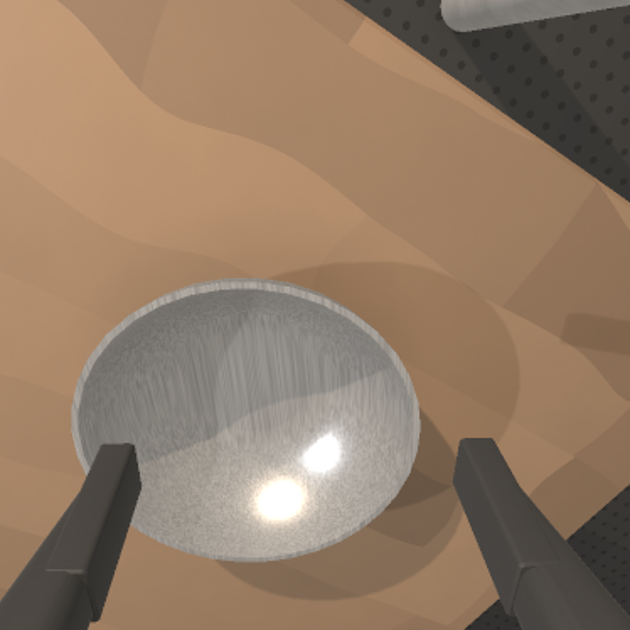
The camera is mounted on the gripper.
Hey, is point 243,258 within 300 mm of your fingertips right now? (yes/no)
Yes.

how far is the bowl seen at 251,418 in front of gripper along the direction its pointing
[millimeters] Use a full sentence.
The bowl lies ahead of the gripper tips, along the gripper axis, by 134 mm.

According to the camera on the gripper, do we move up or down to point at point 479,555? Use a full sentence.
To point right at point 479,555, the image-frame shift for the gripper is down.

